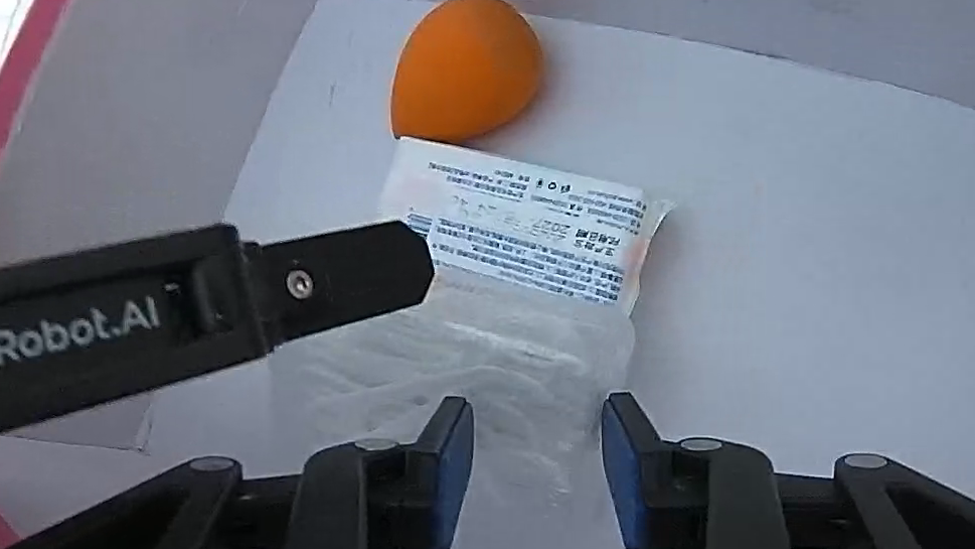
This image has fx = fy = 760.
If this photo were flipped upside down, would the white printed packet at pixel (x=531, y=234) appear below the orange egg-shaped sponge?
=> No
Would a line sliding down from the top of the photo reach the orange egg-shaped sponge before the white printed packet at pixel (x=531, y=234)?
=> Yes
